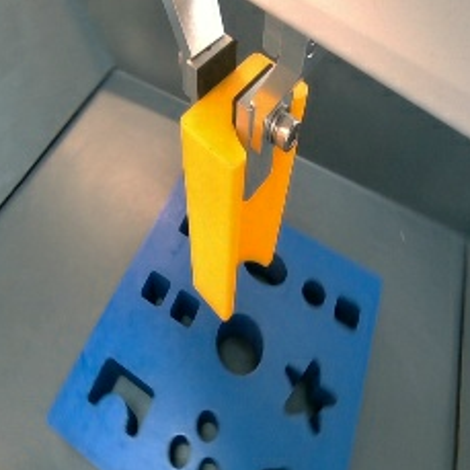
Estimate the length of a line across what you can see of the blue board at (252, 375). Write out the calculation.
Physical size ≈ 22.9 cm
Edge pixels: (103, 317), (355, 416)
Apparent size = √((355 − 103)² + (416 − 317)²) = 271 px
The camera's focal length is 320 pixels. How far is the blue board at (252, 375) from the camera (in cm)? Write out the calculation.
Depth = focal length × physical size ÷ apparent size = 320 × 22.9 ÷ 271 = 27.0 cm
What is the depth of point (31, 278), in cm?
36.5
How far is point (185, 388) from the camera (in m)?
0.272
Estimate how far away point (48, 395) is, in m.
0.314
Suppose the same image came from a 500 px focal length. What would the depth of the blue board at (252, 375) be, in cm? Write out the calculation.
Depth = focal length × physical size ÷ apparent size = 500 × 22.9 ÷ 271 = 42.3 cm
